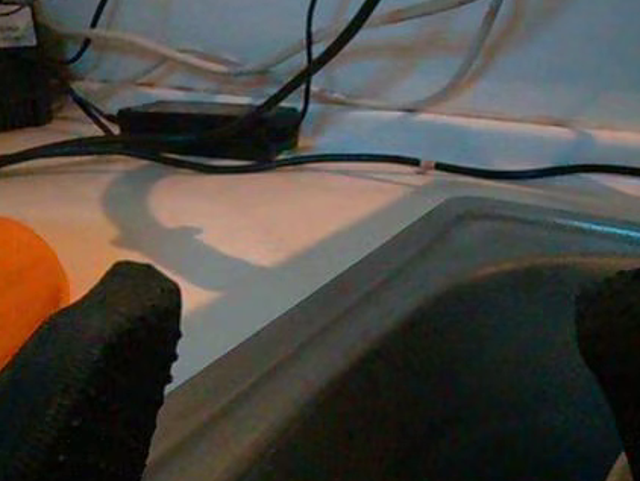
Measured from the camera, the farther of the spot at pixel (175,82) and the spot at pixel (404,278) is the spot at pixel (175,82).
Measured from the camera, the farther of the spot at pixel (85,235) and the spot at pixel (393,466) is the spot at pixel (85,235).
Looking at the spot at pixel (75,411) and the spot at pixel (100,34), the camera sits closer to the spot at pixel (75,411).
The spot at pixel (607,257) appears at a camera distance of 11.2 in.
